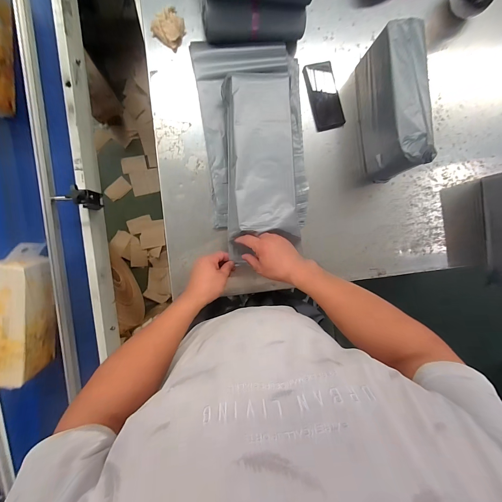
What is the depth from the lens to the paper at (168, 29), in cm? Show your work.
Edges: (152, 20), (181, 43)
Physical size across the view ≈ 8.9 cm
Apparent size = √((181 - 152)² + (43 - 20)²) = 37 px
Focal length ≈ 260 px
Depth = focal length × physical size / apparent size = 260 × 8.9 / 37 = 62.5 cm
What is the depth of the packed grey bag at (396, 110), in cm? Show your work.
Edges: (386, 24), (400, 173)
Physical size across the view ≈ 35.8 cm
Apparent size = √((400 - 386)² + (173 - 24)²) = 150 px
Depth = focal length × physical size / apparent size = 260 × 35.8 / 150 = 62.1 cm
